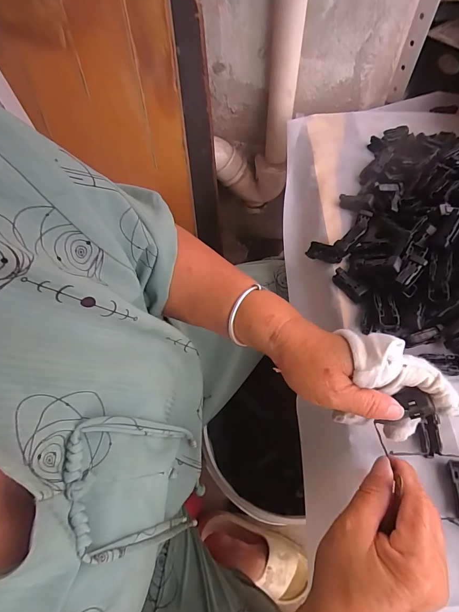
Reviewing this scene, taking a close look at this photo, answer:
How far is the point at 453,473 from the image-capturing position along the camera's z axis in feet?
0.894

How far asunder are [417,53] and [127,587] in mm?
854

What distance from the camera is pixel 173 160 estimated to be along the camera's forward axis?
68.7cm

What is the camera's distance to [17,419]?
191mm

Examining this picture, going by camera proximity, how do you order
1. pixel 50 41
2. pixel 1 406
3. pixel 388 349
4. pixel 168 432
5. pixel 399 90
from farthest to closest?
pixel 399 90 > pixel 50 41 > pixel 168 432 > pixel 388 349 > pixel 1 406

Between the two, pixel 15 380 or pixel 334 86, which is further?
pixel 334 86

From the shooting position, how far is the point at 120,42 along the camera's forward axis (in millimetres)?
564

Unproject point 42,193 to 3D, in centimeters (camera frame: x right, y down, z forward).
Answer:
(-10.7, -6.5, 21.2)

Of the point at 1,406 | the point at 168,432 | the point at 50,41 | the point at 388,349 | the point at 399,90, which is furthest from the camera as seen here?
the point at 399,90

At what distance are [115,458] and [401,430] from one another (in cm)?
21.4

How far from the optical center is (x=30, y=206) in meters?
0.209

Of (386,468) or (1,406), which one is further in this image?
(386,468)

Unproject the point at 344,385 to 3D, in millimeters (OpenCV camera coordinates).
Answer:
(86, 58, 232)

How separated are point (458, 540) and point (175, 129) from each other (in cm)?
71.5

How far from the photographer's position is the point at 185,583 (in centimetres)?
33.5

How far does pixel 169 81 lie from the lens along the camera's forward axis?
580 mm

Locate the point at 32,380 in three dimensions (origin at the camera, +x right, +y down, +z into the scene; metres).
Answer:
(-0.107, 0.042, 0.198)

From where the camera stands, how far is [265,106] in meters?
0.685

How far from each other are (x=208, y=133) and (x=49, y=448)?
647 millimetres

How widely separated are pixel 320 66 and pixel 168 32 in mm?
270

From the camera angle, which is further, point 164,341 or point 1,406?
point 164,341

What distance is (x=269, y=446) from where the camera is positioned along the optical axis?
46.0 cm

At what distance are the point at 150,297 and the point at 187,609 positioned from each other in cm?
30.1
